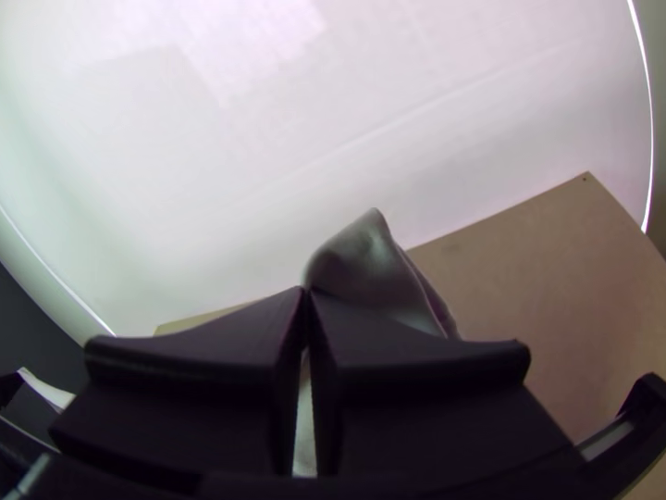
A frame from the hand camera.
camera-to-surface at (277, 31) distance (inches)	15.7
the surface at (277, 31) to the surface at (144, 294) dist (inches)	32.1
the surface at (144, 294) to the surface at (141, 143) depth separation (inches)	12.1
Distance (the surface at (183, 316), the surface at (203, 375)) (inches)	37.8
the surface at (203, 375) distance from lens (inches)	1.5
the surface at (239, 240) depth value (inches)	26.1
